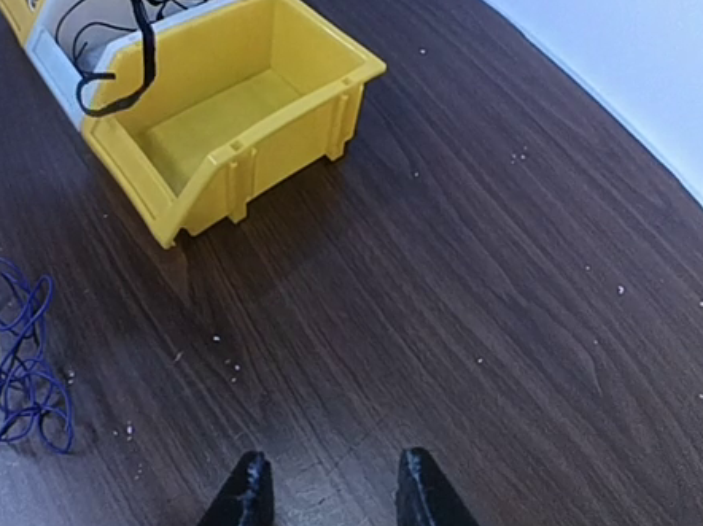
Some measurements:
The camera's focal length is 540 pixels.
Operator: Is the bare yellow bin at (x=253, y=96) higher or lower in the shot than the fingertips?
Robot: Higher.
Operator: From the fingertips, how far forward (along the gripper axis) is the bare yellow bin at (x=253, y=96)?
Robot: Around 35.9 centimeters.
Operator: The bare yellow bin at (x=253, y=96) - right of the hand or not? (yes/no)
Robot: No.
